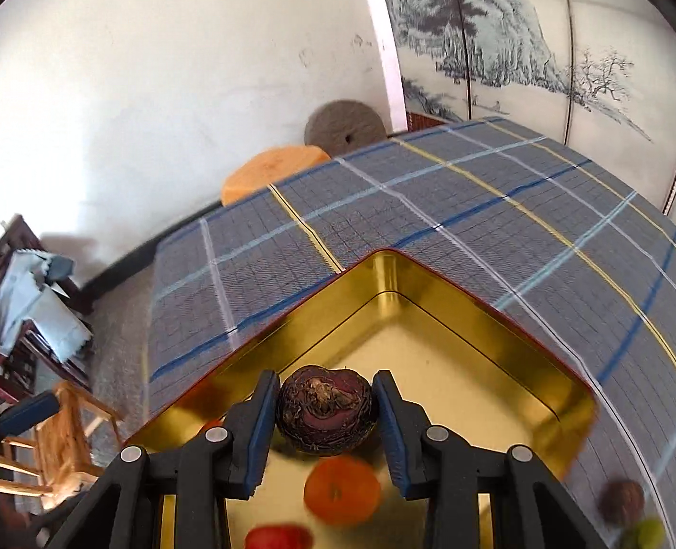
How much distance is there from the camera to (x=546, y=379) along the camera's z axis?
0.132 metres

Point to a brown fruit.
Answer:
(622, 501)

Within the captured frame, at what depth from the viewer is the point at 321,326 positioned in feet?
0.654

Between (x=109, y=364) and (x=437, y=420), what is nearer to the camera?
(x=437, y=420)

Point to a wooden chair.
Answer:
(64, 437)

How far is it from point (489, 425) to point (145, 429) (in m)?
0.214

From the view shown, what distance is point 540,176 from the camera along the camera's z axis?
324 mm

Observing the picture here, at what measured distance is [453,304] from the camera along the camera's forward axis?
0.176 m

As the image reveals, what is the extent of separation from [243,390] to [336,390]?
0.366 feet

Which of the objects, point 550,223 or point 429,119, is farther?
point 429,119

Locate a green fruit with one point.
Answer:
[643, 542]

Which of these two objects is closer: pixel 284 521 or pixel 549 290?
pixel 284 521

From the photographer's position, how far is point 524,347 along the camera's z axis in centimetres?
13.9

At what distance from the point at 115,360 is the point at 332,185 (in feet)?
4.376

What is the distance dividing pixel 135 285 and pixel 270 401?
173.3 cm

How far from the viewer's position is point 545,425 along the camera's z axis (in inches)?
5.22

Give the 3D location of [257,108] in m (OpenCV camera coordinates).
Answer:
(-0.392, -0.848, 1.286)

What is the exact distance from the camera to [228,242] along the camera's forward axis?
332mm

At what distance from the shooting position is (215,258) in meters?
0.316

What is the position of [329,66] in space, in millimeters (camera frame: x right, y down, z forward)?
(-31, -1102, 1277)
